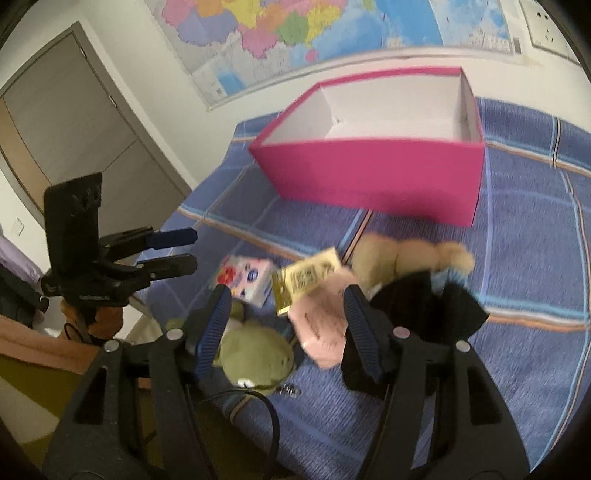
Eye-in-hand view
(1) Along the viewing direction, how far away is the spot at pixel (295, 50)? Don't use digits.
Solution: thirty-eight centimetres
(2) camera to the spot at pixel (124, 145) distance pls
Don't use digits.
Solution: one hundred seven centimetres
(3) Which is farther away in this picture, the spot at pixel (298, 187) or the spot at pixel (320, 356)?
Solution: the spot at pixel (298, 187)
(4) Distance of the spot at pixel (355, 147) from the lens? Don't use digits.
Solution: twenty centimetres
